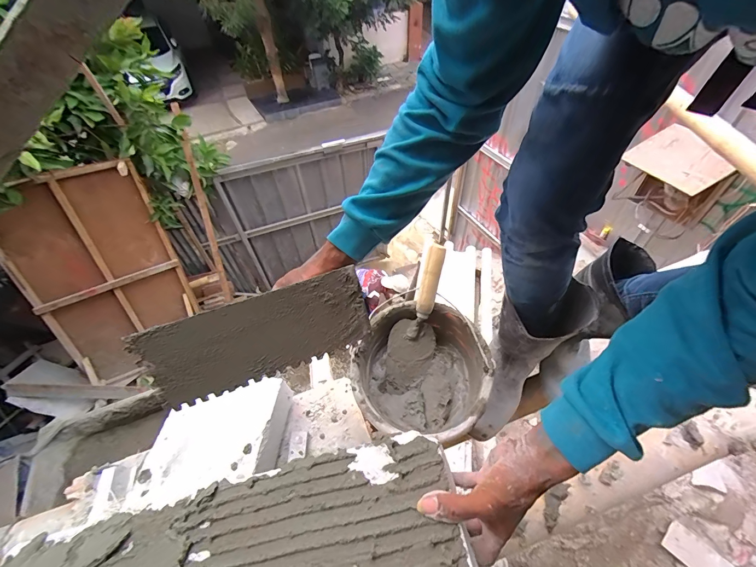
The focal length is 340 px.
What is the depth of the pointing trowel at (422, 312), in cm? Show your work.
Endpoints: (444, 245), (393, 362)
Real span ≈ 23.8 cm
Span in pixels = √((444 − 393)² + (362 − 245)²) = 128 px
Distance = focal length × real span / span in pixels = 340 × 23.8 / 128 = 63.2 cm
